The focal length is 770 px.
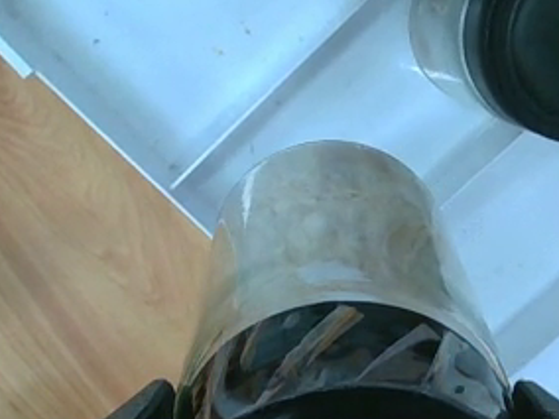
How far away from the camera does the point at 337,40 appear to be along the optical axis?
0.318 m

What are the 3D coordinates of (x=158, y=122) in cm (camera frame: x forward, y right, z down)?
(32.5, -4.9, -3.5)

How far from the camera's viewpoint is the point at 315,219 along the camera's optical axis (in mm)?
162

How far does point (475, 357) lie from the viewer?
125 mm

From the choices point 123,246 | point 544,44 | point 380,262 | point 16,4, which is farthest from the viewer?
point 123,246

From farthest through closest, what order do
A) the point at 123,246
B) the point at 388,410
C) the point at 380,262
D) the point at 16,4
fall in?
the point at 123,246
the point at 16,4
the point at 380,262
the point at 388,410

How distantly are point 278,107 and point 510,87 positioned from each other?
125mm

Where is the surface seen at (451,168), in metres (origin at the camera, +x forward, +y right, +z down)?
(0.333, 0.076, -0.018)

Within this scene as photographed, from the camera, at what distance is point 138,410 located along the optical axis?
0.120 metres

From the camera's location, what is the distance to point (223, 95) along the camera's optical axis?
322 mm

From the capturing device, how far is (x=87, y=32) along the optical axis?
0.315 meters

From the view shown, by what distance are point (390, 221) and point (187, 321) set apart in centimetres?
20.7

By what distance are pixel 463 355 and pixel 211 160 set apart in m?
0.216

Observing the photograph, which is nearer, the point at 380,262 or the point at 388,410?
the point at 388,410

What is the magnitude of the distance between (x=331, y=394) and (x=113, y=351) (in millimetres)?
268

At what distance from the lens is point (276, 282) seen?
0.463 ft

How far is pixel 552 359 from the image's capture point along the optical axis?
36.1 cm

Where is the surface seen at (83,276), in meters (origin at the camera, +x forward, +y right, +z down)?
(0.346, -0.086, 0.030)

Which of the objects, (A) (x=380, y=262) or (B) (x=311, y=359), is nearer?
(B) (x=311, y=359)

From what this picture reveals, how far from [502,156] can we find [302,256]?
0.688 ft

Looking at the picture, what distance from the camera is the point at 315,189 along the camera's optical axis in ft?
0.584

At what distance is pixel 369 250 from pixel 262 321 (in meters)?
0.029
